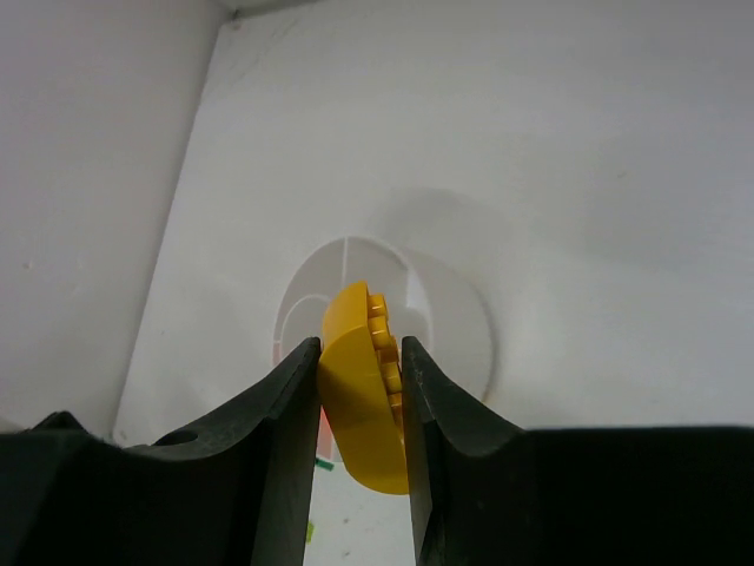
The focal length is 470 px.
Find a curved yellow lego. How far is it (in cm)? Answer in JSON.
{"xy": [359, 386], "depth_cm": 12.9}
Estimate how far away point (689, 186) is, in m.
0.27
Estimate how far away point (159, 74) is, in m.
0.68
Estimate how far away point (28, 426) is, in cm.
70.2
